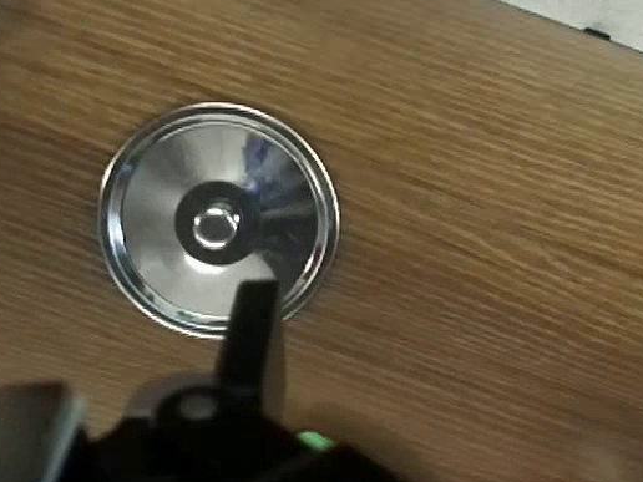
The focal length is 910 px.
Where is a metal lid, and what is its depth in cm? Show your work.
Position in the image: (216, 207)
Opposite edges: (103, 248), (333, 185)
Size in pixels = sqrt((333 - 103)**2 + (248 - 185)**2) = 238 px
Physical size ~ 10.2 cm
Depth = focal length * physical size / size in pixels = 910 * 10.2 / 238 = 39.0 cm
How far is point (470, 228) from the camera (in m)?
0.399
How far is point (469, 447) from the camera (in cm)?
41.7
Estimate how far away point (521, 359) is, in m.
0.408
